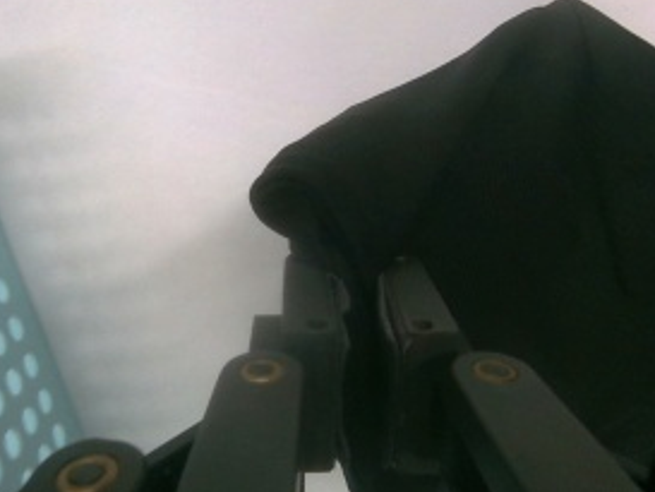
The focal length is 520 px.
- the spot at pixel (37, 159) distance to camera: 20.0 centimeters
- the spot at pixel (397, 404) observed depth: 8.1 centimeters
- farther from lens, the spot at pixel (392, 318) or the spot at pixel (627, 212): the spot at pixel (627, 212)
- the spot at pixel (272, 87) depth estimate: 21.1 centimeters
